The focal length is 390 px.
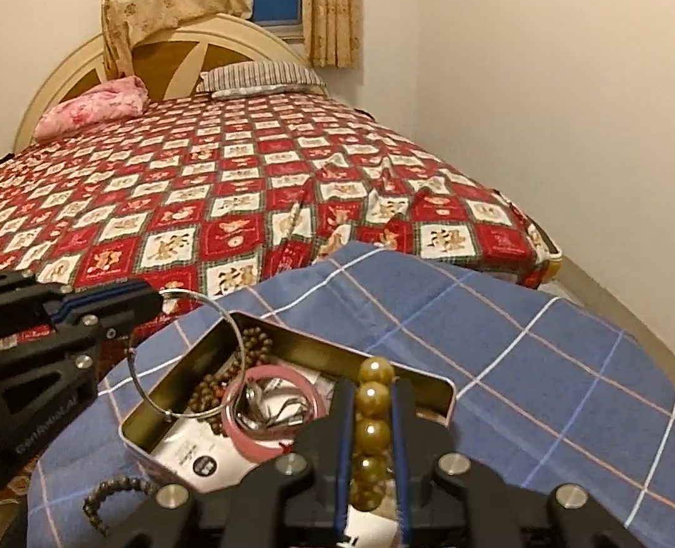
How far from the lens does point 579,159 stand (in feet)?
3.974

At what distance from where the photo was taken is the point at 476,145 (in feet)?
5.940

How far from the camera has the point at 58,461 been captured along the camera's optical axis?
21.8 cm

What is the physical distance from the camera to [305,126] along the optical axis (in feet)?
3.631

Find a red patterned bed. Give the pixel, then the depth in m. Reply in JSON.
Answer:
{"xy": [192, 192], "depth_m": 0.653}

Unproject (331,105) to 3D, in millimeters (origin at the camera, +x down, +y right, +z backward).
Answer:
(-726, -35, -1540)

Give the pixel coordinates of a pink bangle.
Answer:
(251,446)

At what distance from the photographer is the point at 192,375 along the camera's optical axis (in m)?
0.290

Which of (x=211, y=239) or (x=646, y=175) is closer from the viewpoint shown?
(x=211, y=239)

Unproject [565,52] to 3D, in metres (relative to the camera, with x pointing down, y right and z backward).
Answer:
(-0.884, 0.860, -1.117)

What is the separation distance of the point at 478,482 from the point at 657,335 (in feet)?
4.719

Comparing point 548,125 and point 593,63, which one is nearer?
point 593,63

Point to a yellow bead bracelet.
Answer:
[371, 431]

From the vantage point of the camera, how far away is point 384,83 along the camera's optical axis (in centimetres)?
224.8

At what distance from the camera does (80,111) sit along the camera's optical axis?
1.393 m

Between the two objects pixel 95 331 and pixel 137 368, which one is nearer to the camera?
pixel 95 331

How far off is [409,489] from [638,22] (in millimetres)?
1496

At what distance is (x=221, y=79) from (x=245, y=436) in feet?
6.249

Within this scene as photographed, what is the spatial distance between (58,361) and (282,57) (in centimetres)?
220.3

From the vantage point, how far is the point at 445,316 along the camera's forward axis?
0.373 metres

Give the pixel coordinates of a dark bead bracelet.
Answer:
[116,493]

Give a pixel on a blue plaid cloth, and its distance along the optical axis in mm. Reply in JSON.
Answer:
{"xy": [537, 368], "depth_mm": 316}
